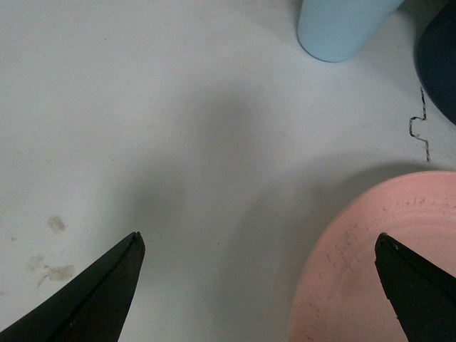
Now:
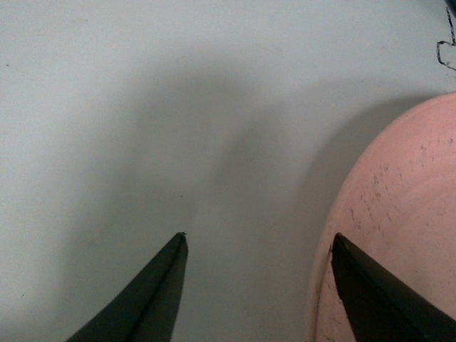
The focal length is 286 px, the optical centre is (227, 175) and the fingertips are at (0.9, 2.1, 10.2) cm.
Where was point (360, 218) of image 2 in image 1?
[335, 260]
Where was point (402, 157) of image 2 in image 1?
[368, 216]
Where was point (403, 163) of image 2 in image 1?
[369, 221]
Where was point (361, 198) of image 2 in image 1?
[336, 247]
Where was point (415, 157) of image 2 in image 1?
[379, 216]
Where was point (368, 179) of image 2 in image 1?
[340, 234]
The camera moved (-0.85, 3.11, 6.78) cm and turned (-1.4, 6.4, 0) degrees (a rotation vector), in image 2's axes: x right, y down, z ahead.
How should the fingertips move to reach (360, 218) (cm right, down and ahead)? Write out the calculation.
Same point in image 1: (335, 260)
Lens distortion: small
Corrected for the turn = (335, 260) rotated by (1.4, -6.4, 0) degrees = (299, 250)
Parallax in x = 299 − 360 = -61 px
Pixels from centre = 299 − 227 = 72 px
Depth = (focal length × move right − pixels from centre × move ahead) / parallax = (286 × (-0.85) − 72 × 6.78) / (-61) = (-243.1 − 488.16) / (-61) = -731.26 / (-61) = 12.0 cm
Right of the camera = (x − centre x) × depth / focal length = (360 − 227) × 12.0 / 286 = 5.6 cm
Down from the camera = (y − centre y) × depth / focal length = (218 − 175) × 12.0 / 286 = 1.8 cm
Offset = (right, down, depth) − fingertips = (5.6, 1.8, 12.0) − (0.9, 2.1, 10.2) = (4.7, -0.3, 1.8) cm
If I closed now, would that point be between the fingertips? no
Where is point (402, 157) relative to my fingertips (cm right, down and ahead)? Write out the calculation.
Same point in image 1: (368, 216)
Lens distortion: small
Corrected for the turn = (368, 216) rotated by (1.4, -6.4, 0) degrees = (330, 207)
Parallax in x = 330 − 402 = -72 px
Pixels from centre = 330 − 227 = 103 px
Depth = (focal length × move right − pixels from centre × move ahead) / parallax = (286 × (-0.85) − 103 × 6.78) / (-72) = (-243.1 − 698.34) / (-72) = -941.44 / (-72) = 13.1 cm
Right of the camera = (x − centre x) × depth / focal length = (402 − 227) × 13.1 / 286 = 8.0 cm
Down from the camera = (y − centre y) × depth / focal length = (157 − 175) × 13.1 / 286 = -0.8 cm
Offset = (right, down, depth) − fingertips = (8.0, -0.8, 13.1) − (0.9, 2.1, 10.2) = (7.1, -2.9, 2.9) cm
If I closed now, would that point be between the fingertips? no
